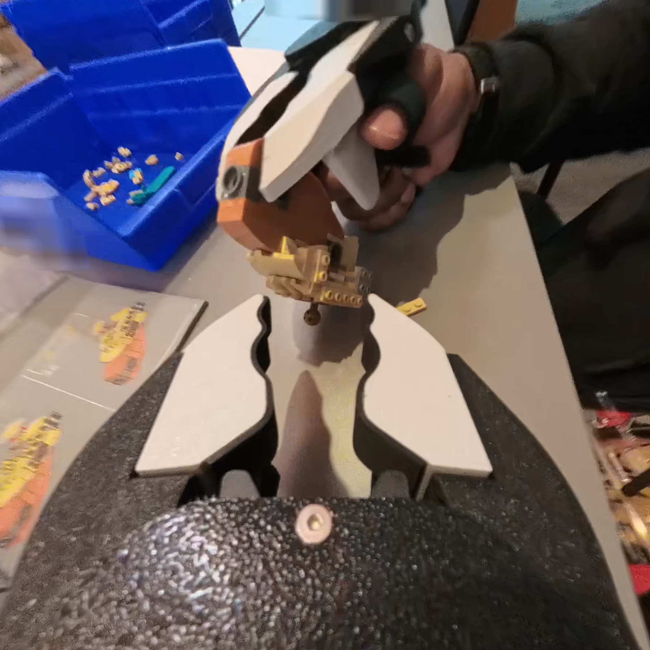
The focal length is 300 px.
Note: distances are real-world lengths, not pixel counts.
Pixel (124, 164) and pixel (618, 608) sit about 21 in from each other.
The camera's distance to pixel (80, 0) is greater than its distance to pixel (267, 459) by 13 in.
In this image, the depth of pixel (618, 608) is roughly 2 in.
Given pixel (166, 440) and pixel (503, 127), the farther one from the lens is pixel (503, 127).
